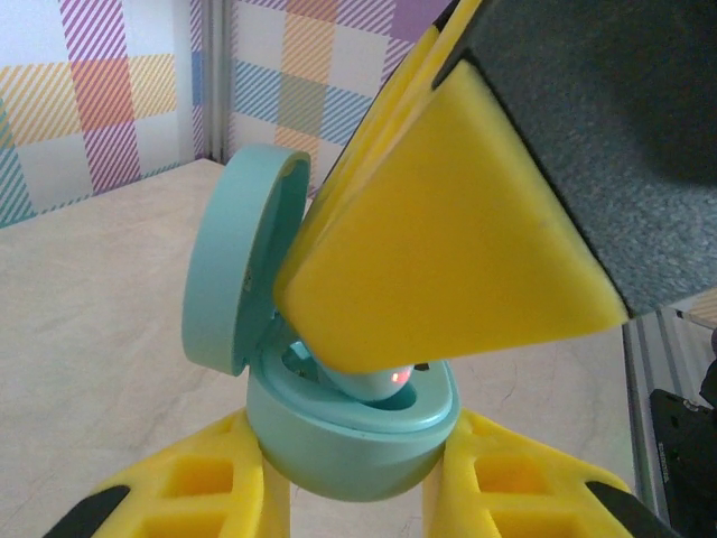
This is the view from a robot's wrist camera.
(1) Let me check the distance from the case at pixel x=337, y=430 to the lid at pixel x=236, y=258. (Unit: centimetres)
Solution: 2.9 centimetres.
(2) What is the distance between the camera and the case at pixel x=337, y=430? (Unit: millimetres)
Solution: 64 millimetres.
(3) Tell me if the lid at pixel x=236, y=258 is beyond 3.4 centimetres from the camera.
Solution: Yes.
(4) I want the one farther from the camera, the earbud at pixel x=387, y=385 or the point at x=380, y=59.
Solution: The point at x=380, y=59.
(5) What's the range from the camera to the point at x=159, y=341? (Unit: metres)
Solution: 0.412 metres.
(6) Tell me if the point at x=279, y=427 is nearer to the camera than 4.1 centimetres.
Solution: No.
